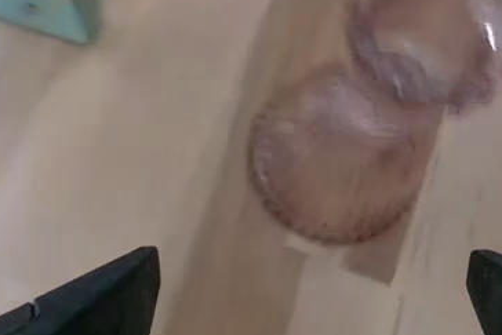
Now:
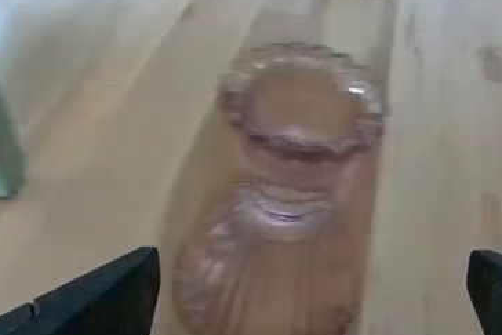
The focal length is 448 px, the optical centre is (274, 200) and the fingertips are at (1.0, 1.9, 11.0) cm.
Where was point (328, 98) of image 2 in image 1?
[456, 24]
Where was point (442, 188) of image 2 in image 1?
out of view
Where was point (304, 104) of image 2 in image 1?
[426, 22]
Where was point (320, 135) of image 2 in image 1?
[433, 56]
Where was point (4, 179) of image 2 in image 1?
[83, 22]
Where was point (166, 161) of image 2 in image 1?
[246, 15]
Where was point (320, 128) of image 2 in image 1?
[435, 49]
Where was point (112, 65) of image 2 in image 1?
out of view
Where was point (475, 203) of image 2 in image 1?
out of view
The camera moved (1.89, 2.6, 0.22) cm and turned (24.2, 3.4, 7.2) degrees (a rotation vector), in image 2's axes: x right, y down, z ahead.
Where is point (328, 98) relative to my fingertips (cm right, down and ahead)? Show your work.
Match in image 1: (456, 24)
Lens distortion: small
Without the rotation = (456, 24) rotated by (-24.2, -3.4, -7.2) degrees = (403, 205)
Parallax in y = 205 - 98 = 107 px
Pixels from centre = 205 - 200 = 5 px
Depth = (focal length · move down - pixels from centre · move ahead) / parallax = (448 · 2.6 - 5 · 0.22) / 107 = (1164.8 - 1.1) / 107 = 1163.7 / 107 = 10.9 cm
Right of the camera = (x - centre x) · depth / focal length = (328 - 274) · 10.9 / 448 = 1.3 cm
Down from the camera = (y - centre y) · depth / focal length = (98 - 200) · 10.9 / 448 = -2.5 cm
From the fingertips = (right, down, depth) - fingertips = (1.3, -2.5, 10.9) - (1.0, 1.9, 11.0) = (0.3, -4.4, -0.1) cm
Between the fingers? no
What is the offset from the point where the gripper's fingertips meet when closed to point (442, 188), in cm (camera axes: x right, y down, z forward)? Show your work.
Match in image 1: out of view, so can't triangulate
Depth by eye ≈ 21.0 cm
Right of the camera = (x - centre x) · depth / focal length = (442 - 274) · 21.0 / 448 = 7.9 cm
Down from the camera = (y - centre y) · depth / focal length = (188 - 200) · 21.0 / 448 = -0.6 cm
From the fingertips = (right, down, depth) - fingertips = (7.9, -0.6, 21.0) - (1.0, 1.9, 11.0) = (6.9, -2.5, 10.0) cm
Between the fingers? no
